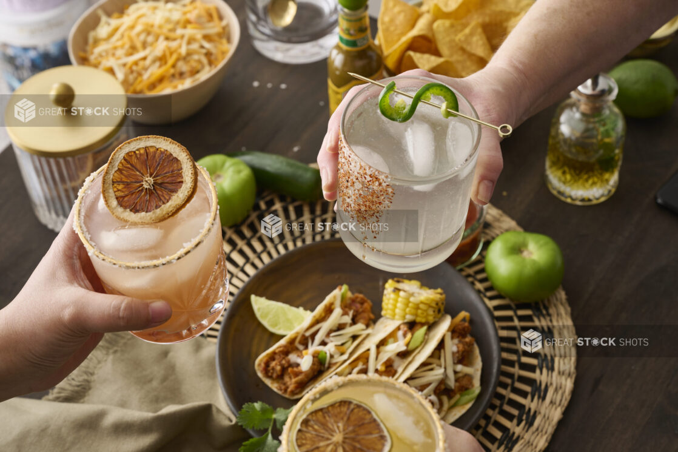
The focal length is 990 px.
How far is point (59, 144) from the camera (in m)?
0.83
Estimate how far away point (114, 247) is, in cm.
63.5
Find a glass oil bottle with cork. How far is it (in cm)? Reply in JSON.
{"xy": [586, 144], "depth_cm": 88.3}
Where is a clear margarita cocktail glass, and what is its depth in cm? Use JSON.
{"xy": [405, 179], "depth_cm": 61.5}
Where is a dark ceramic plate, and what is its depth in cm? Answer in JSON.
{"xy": [312, 290], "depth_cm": 85.1}
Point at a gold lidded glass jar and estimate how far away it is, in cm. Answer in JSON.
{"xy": [63, 133], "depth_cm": 83.3}
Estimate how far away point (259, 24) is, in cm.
103.5
